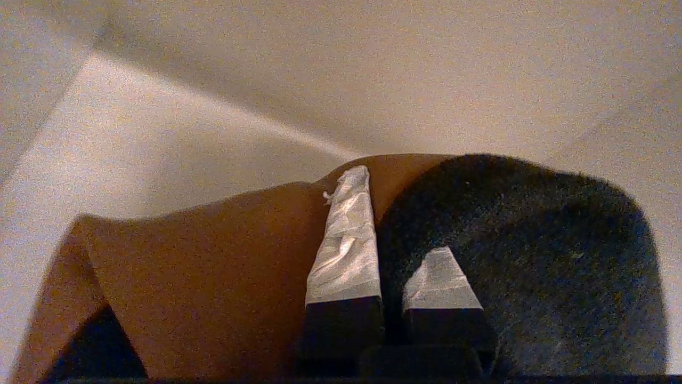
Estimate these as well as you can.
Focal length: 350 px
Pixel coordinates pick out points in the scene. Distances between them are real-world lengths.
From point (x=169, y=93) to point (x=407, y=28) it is 32 centimetres.
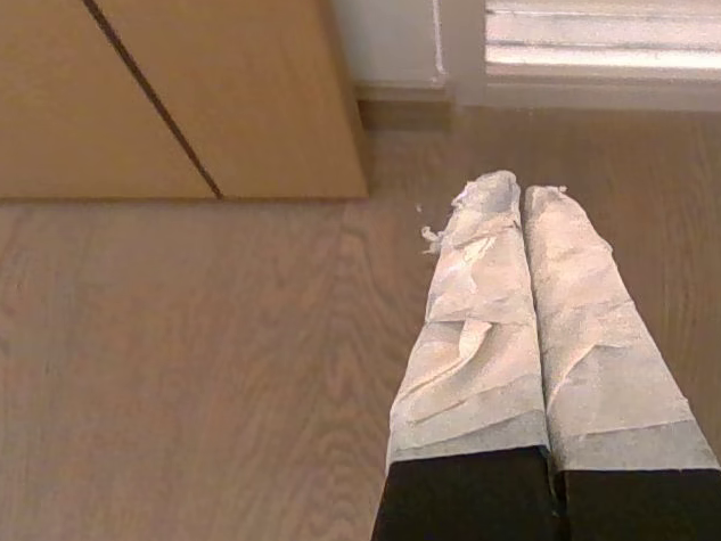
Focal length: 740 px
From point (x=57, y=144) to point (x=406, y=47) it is 34 centimetres.
